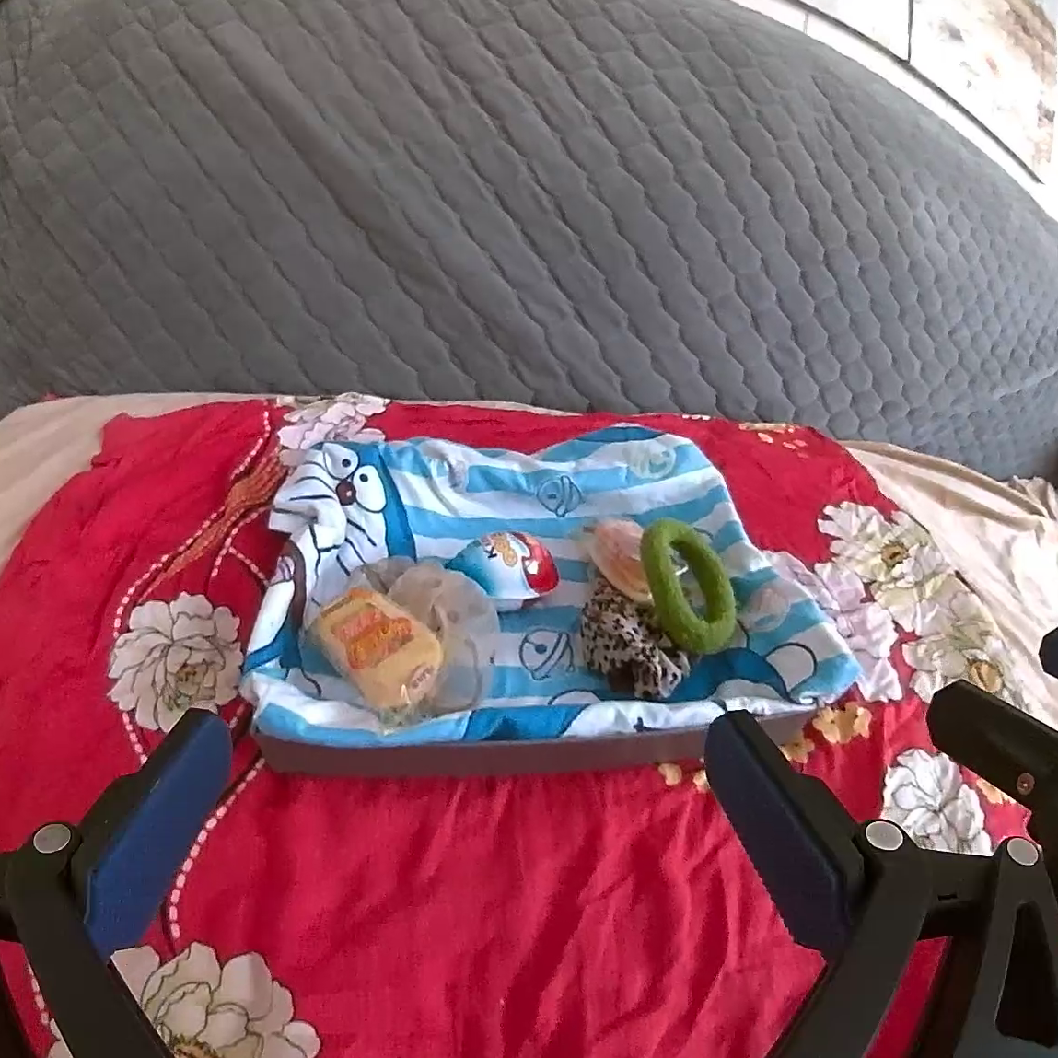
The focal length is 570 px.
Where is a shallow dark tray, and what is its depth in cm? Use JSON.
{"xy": [482, 754], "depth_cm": 23.4}
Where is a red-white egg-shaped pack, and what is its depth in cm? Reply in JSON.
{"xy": [513, 568], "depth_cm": 30.1}
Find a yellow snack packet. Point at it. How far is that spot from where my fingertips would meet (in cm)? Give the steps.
Where the fingertips would meet: at (470, 695), depth ≈ 13.1 cm
Yellow snack packet: at (376, 644), depth ≈ 23.9 cm
Forward = object depth − fingertip depth = 23.9 − 13.1 = 10.8 cm
Right of the fingertips ≈ -4.1 cm
Down from the fingertips ≈ 0.7 cm
Distance = √(forward² + right² + down²) = √(10.8² + (-4.1)² + 0.7²) = 11.6 cm
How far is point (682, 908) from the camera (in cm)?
19.4
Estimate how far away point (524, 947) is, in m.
0.186
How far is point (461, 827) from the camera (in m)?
0.229
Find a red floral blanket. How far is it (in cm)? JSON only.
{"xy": [482, 886], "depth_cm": 20.7}
